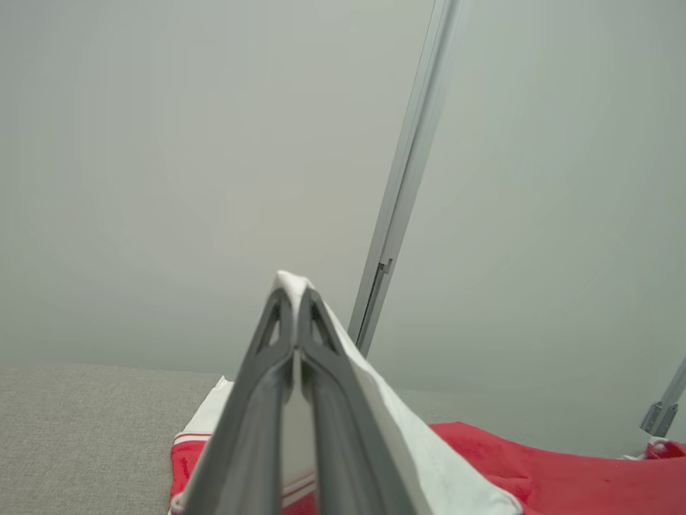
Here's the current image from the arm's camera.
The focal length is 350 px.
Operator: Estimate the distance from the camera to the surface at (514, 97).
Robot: Approx. 753 millimeters.
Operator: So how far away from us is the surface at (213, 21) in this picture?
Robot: Approx. 559 millimeters.
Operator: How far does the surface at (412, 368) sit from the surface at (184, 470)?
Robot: Approx. 670 millimeters.
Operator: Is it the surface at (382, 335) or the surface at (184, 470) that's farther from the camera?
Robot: The surface at (382, 335).
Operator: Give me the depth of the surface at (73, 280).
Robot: Approx. 590 millimeters.
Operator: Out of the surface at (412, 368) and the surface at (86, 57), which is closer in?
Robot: The surface at (86, 57).
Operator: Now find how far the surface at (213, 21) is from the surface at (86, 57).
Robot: Approx. 211 millimeters.
